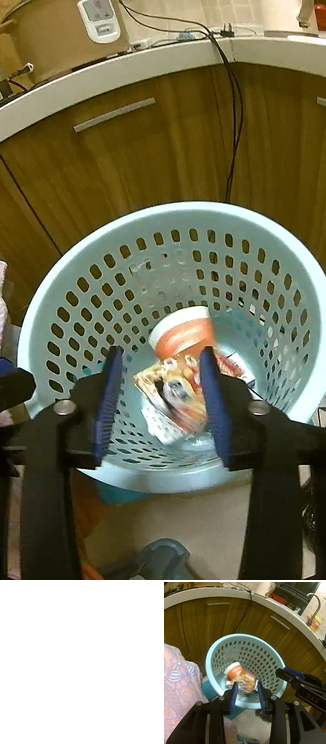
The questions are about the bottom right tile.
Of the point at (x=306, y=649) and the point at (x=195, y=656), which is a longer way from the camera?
The point at (x=195, y=656)
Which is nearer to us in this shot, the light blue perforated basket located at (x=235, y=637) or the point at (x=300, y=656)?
The light blue perforated basket located at (x=235, y=637)
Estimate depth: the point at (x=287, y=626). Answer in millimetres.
369 millimetres
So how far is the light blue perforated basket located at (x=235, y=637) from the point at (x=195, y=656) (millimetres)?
364 millimetres
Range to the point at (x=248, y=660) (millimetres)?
394 millimetres
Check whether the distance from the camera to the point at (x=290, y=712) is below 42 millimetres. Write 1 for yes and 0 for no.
0
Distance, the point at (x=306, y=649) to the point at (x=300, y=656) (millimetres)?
62 millimetres
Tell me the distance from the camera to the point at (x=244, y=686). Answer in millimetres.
309 millimetres
